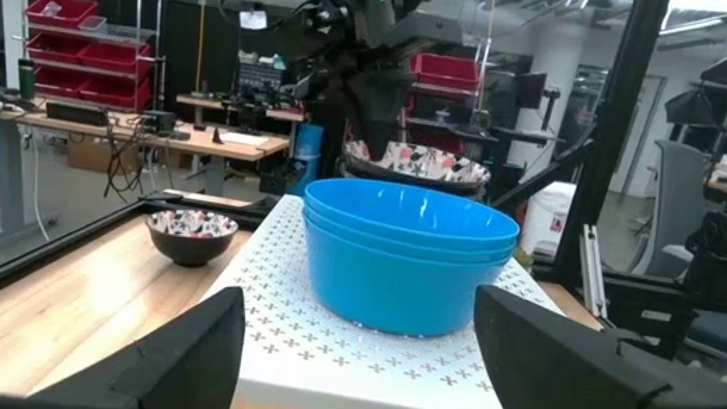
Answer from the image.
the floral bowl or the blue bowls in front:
The blue bowls
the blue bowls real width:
98 millimetres
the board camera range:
210 millimetres
